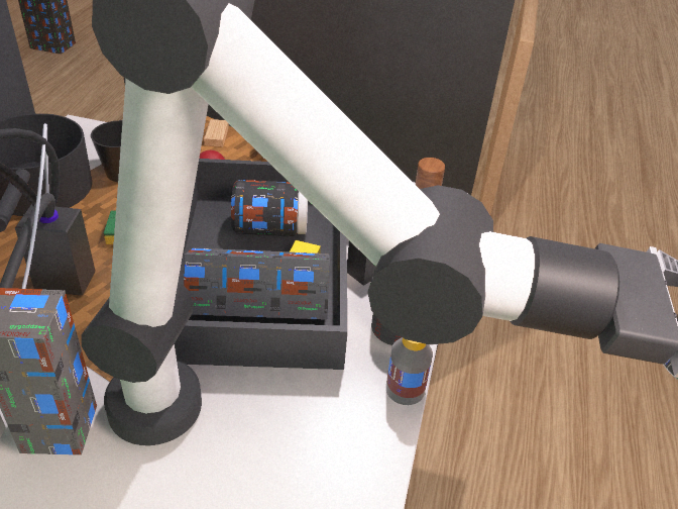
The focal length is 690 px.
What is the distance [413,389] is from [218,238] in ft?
1.396

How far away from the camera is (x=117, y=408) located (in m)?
0.826

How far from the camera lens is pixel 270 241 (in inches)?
44.19

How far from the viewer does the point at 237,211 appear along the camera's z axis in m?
1.075

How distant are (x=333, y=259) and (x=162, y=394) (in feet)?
1.250

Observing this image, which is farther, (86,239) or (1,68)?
(1,68)

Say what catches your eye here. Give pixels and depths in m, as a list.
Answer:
- jar (267,208): 1.075 m
- block (216,132): 1.334 m
- pot (30,156): 1.243 m

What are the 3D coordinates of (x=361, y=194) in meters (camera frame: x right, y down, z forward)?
(0.017, -0.044, 0.510)

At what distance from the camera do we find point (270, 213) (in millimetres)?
1077

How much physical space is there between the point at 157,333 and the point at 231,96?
0.324 metres

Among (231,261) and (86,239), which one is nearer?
(231,261)

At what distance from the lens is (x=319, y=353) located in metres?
0.913

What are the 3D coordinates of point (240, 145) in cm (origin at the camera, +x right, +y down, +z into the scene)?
(-18.9, -20.9, 133.7)

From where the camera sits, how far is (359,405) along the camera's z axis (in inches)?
35.15

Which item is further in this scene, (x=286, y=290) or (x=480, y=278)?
(x=286, y=290)

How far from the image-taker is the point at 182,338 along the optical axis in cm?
89.4

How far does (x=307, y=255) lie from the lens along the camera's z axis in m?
0.979

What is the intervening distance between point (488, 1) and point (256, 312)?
0.748 m
